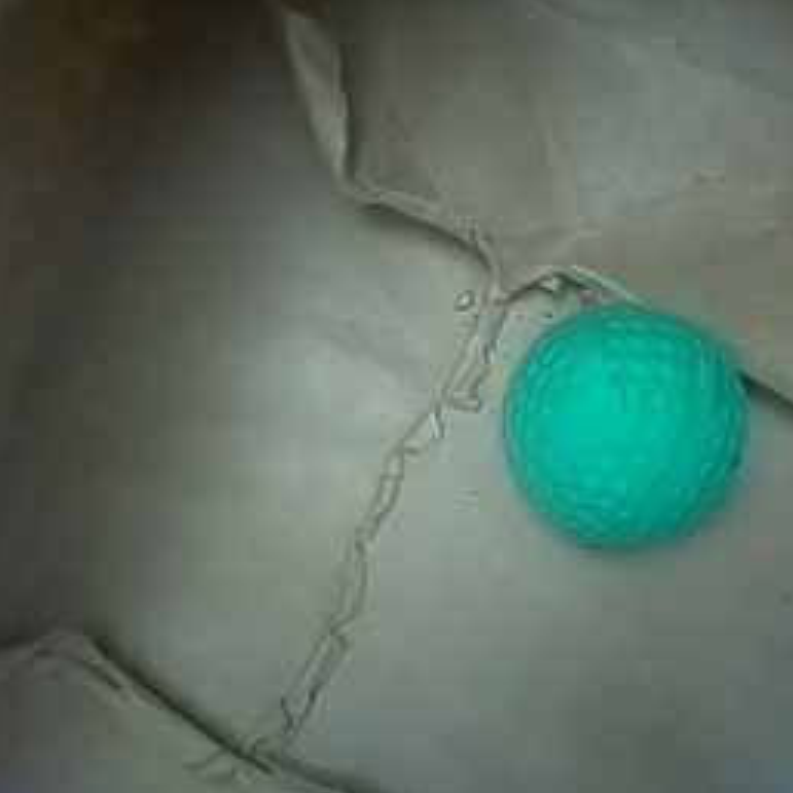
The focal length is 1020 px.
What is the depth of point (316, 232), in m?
0.198
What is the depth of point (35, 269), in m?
0.186
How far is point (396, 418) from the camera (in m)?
0.195
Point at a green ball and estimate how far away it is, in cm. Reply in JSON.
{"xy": [624, 405], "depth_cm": 15.7}
